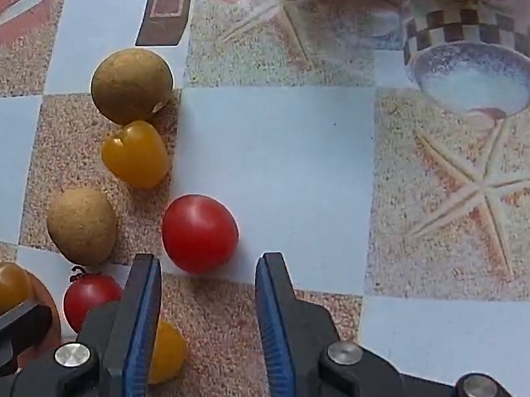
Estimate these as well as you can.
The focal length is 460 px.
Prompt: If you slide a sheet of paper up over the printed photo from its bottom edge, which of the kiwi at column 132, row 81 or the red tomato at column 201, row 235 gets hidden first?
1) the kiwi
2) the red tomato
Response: 2

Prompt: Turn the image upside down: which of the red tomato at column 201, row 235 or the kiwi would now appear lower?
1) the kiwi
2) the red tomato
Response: 1

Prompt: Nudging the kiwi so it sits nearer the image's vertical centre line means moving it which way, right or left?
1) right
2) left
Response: 1

